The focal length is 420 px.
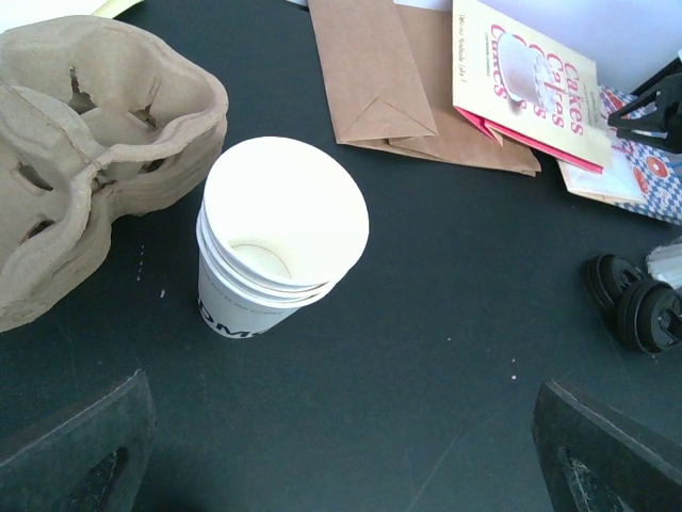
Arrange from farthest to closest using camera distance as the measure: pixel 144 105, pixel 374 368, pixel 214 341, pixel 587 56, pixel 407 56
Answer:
pixel 587 56 > pixel 407 56 > pixel 374 368 > pixel 214 341 > pixel 144 105

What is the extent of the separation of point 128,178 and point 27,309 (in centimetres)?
9.0

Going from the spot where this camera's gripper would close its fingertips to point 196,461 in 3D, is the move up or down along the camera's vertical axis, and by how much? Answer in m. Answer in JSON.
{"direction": "down", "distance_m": 0.100}

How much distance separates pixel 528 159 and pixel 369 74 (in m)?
0.250

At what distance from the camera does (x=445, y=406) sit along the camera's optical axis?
0.368 metres

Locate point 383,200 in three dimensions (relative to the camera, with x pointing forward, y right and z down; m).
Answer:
(0.445, 0.043, -0.063)

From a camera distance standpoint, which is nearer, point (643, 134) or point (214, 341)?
point (214, 341)

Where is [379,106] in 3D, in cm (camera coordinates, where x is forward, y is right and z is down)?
(47.6, 4.2, -17.4)

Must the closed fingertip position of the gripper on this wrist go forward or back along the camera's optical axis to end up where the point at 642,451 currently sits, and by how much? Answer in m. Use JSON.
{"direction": "back", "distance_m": 0.033}

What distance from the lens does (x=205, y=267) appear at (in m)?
0.236

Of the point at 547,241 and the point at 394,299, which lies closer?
the point at 394,299

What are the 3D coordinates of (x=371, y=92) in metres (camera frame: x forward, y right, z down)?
(0.483, 0.033, -0.193)

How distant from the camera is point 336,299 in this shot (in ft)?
1.211

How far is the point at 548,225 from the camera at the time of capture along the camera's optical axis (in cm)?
54.6

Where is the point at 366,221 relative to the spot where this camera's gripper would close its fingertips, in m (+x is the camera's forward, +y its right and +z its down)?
(0.138, 0.012, -0.054)

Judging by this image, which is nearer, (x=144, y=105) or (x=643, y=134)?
(x=144, y=105)

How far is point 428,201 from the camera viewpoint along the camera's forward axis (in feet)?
1.550

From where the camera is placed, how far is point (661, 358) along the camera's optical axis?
0.522 meters

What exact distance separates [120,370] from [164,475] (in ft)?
0.240

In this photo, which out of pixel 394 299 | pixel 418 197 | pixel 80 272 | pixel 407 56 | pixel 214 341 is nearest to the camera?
pixel 80 272

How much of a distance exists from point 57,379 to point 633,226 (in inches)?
29.02

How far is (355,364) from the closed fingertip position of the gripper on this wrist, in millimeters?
261

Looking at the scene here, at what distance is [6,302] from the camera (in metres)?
0.190

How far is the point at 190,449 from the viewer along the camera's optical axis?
10.83 inches

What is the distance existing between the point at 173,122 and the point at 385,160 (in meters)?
0.280

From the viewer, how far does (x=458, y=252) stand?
457 millimetres

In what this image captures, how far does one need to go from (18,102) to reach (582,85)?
0.714 meters
